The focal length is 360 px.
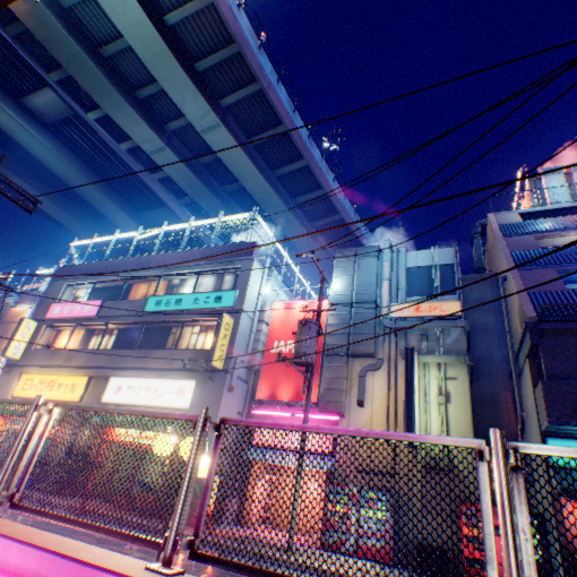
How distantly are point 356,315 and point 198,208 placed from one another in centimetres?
2575

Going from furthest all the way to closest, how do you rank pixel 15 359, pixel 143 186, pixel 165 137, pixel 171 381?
pixel 143 186
pixel 165 137
pixel 15 359
pixel 171 381

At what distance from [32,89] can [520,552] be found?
38.6 meters

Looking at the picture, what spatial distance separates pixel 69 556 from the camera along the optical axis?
3.00m

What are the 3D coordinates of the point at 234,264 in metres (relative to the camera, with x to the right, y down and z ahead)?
(-2.83, -1.27, 19.18)

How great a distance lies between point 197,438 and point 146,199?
39.6 m

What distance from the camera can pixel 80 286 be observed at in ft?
81.0

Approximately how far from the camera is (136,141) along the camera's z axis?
28.2 meters

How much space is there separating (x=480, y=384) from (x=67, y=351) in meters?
21.8

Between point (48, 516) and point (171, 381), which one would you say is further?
point (171, 381)

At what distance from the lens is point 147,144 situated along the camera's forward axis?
28.2 m

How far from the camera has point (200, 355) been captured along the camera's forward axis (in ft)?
55.9

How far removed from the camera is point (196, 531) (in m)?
3.17

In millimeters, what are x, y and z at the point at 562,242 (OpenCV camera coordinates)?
(13055, -2165, 16939)

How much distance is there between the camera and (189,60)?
23109mm

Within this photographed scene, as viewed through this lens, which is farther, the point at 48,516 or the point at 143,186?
the point at 143,186

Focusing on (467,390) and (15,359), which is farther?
(15,359)

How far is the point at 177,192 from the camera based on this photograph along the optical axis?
35.3m

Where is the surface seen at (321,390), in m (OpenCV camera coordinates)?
(1.42, 4.35, 15.29)

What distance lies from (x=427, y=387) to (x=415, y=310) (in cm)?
329

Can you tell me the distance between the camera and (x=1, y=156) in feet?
40.1

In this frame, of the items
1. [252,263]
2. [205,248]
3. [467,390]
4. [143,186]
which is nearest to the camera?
[467,390]

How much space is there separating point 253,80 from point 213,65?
2.71 metres
